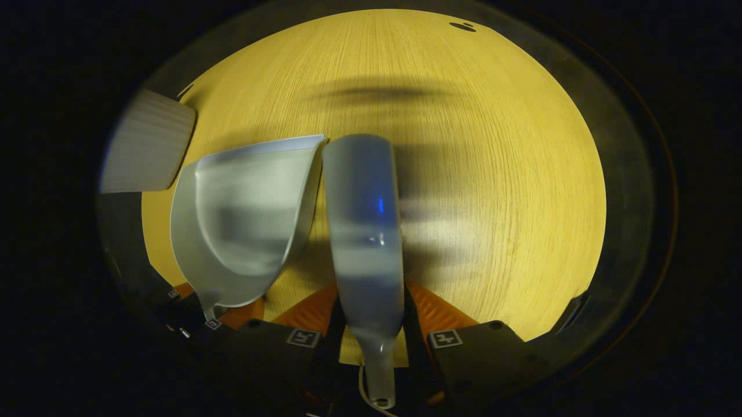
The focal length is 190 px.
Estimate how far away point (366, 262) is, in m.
0.09
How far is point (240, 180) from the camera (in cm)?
14.9
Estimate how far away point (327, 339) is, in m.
0.07
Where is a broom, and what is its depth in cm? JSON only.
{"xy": [365, 231], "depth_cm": 9.3}
